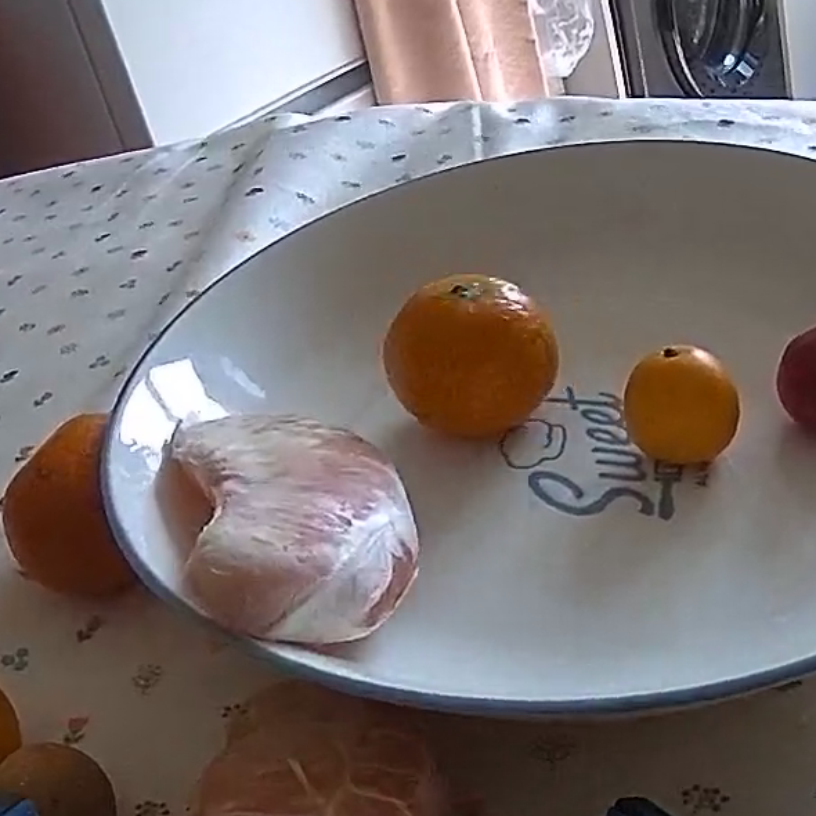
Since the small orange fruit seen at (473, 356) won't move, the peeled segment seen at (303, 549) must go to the right in the image to meet it.
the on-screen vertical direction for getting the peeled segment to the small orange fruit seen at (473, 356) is up
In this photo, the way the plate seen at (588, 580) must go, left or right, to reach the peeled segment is left.
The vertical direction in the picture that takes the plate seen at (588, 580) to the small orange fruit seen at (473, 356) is up.
